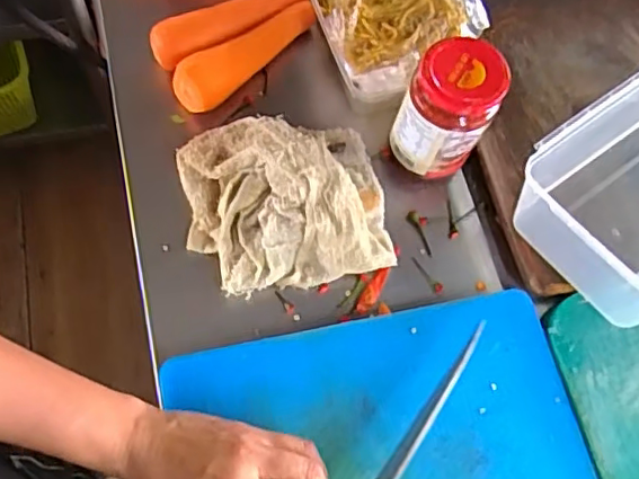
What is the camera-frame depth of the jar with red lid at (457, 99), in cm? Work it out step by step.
Edges: (484, 39), (416, 176)
Physical size across the view ≈ 12.5 cm
Size in pixels = √((484 - 416)² + (176 - 39)²) = 153 px
Focal length ≈ 660 px
Depth = focal length × physical size / size in pixels = 660 × 12.5 / 153 = 53.9 cm
